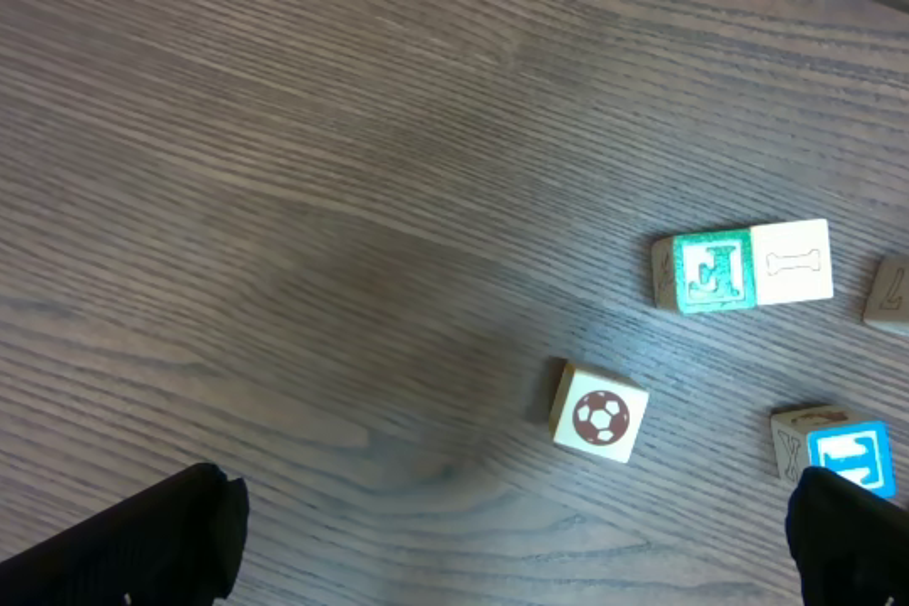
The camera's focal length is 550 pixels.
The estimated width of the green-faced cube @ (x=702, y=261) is 3.9 cm.
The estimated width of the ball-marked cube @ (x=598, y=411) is 3.3 cm.
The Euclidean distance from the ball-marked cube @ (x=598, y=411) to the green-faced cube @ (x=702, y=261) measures 7.0 cm.
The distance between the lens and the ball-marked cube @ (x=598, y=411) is 21.0 cm.
